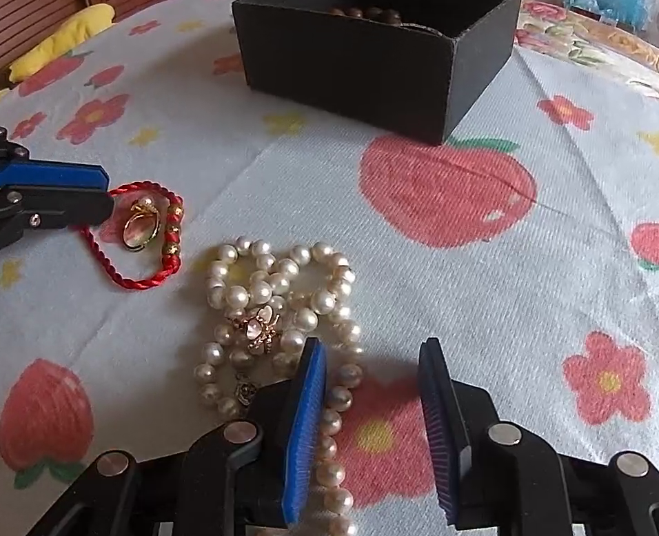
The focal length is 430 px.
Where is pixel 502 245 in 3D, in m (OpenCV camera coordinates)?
(0.066, -0.008, 0.155)

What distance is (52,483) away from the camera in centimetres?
10.8

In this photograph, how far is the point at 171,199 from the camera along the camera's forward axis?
17.9 cm

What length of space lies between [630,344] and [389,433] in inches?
3.63

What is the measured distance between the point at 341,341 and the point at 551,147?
150 mm

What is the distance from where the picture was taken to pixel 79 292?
0.156 metres

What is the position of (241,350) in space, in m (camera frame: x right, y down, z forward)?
(-0.028, 0.026, 0.131)

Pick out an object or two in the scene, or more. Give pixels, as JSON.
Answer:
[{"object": "red bracelet", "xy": [136, 277]}, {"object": "pearl necklace", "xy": [267, 308]}]

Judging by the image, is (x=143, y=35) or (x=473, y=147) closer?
(x=473, y=147)

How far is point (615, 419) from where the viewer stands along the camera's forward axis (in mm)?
108

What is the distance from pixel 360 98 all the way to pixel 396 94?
2.2cm

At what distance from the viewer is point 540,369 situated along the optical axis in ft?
0.404

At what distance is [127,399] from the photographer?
0.418 ft

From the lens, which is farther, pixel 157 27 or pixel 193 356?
pixel 157 27

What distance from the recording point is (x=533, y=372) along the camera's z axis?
0.123 meters

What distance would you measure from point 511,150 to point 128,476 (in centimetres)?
20.2

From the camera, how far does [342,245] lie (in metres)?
0.160
